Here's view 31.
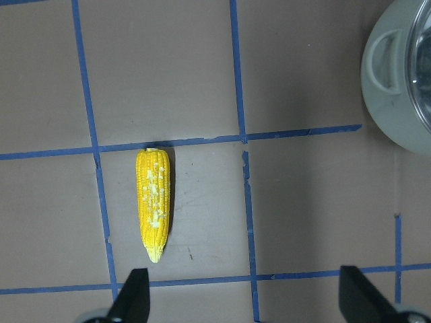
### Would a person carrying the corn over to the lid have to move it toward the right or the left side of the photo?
Right.

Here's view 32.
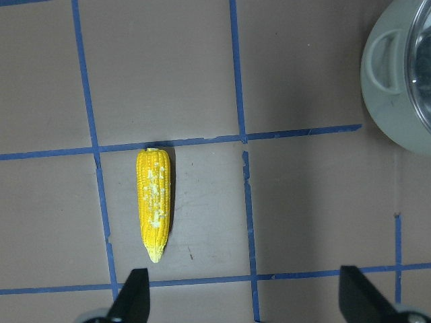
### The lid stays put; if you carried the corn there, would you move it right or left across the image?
Right.

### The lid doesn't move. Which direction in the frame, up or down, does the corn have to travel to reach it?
Up.

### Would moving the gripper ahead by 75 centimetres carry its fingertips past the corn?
Yes.

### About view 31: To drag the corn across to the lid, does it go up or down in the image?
Up.

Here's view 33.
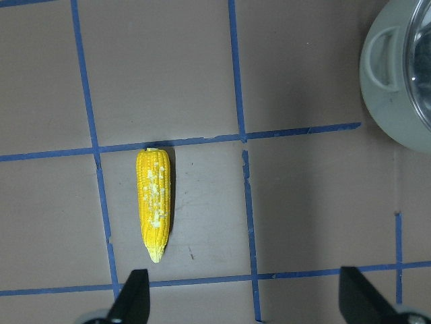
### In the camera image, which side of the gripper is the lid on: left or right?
Right.

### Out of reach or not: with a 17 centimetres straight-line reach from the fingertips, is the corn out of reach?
Yes.

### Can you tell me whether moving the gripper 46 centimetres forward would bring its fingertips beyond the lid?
Yes.

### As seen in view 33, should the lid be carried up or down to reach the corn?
Down.

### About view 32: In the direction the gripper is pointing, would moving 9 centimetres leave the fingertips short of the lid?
Yes.

